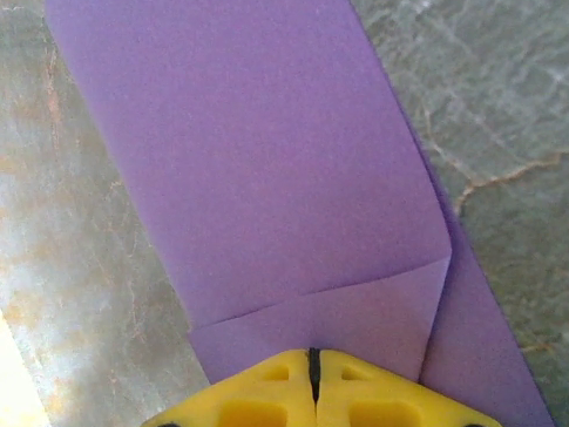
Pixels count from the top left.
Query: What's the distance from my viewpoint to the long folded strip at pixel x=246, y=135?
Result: around 8.7cm
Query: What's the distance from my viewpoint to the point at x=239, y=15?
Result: around 7.7cm
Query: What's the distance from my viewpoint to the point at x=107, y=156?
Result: around 14.9cm
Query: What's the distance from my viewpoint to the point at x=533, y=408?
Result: around 5.9cm
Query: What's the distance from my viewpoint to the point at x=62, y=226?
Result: around 22.3cm
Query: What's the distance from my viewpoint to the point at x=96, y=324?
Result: around 23.6cm
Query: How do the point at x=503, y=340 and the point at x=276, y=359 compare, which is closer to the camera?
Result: the point at x=503, y=340
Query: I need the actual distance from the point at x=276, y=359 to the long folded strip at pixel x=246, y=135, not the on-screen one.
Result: around 4.2cm
